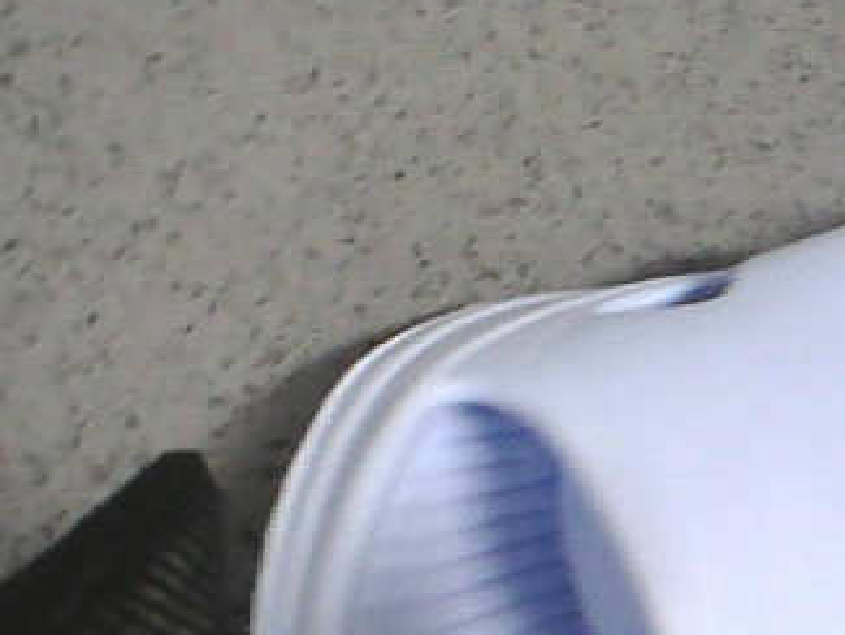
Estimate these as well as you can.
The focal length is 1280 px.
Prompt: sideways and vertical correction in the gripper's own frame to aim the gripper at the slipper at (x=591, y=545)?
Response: 0.2 centimetres right, 4.1 centimetres down

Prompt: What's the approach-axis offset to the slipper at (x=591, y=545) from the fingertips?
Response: about 5.7 centimetres

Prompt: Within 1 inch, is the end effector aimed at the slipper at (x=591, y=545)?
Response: no

